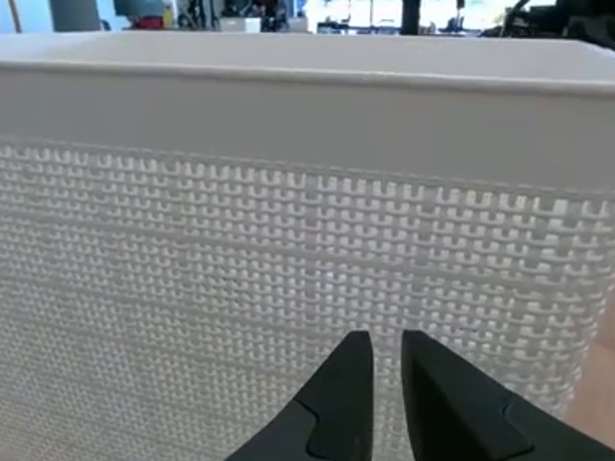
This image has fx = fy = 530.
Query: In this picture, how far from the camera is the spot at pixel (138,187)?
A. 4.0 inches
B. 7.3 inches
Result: B
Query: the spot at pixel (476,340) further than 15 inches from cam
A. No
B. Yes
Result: A
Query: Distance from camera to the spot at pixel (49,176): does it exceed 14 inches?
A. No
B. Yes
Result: A
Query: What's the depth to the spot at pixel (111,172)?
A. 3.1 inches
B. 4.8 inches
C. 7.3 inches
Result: C
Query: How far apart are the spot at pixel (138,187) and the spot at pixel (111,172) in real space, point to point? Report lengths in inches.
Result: 0.4 inches
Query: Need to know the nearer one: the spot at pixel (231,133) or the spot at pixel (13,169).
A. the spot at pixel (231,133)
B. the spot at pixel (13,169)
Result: A
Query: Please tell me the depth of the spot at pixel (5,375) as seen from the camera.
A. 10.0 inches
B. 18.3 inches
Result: A
